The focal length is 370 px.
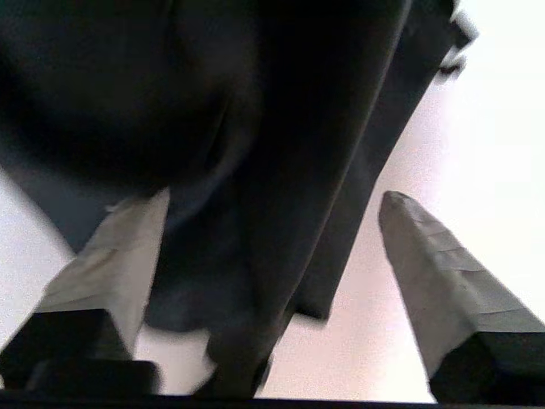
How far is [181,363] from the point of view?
24.5cm

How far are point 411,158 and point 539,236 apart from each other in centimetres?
19.5

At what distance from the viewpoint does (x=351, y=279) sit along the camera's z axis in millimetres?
314

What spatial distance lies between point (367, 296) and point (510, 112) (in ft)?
0.842

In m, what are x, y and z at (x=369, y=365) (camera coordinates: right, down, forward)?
(0.082, 0.138, 0.320)

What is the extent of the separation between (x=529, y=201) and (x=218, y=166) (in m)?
0.415

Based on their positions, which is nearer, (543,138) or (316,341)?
(316,341)

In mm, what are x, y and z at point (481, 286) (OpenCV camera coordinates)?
(44, 17, 81)

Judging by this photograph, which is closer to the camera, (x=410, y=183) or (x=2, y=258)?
(x=2, y=258)

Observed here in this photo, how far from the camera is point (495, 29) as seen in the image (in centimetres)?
40.2

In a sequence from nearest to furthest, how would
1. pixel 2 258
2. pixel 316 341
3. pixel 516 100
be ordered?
pixel 2 258 < pixel 316 341 < pixel 516 100

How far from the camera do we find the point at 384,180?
331 mm

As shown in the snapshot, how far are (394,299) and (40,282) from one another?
0.280m

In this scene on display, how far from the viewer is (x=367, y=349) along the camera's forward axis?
0.319 meters

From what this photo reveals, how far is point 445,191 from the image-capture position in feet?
1.190

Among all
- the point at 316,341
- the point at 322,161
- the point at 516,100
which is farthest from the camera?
the point at 516,100

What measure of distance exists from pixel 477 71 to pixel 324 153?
0.348 metres

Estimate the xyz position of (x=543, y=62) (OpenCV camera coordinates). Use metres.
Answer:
(0.299, -0.157, 0.433)

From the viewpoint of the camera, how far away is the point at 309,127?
0.119 m

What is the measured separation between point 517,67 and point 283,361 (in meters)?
0.390

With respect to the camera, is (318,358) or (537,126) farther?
(537,126)

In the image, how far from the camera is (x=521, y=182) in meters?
0.411

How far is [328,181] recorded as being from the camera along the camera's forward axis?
125mm
